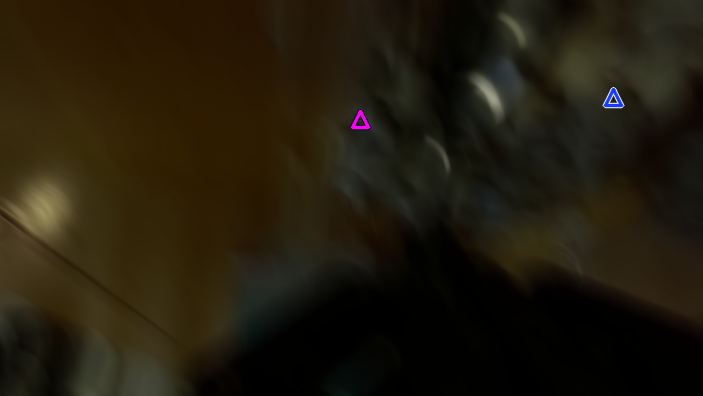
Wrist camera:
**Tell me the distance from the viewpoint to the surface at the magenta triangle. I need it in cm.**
13.9 centimetres.

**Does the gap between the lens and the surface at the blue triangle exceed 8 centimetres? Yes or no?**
Yes.

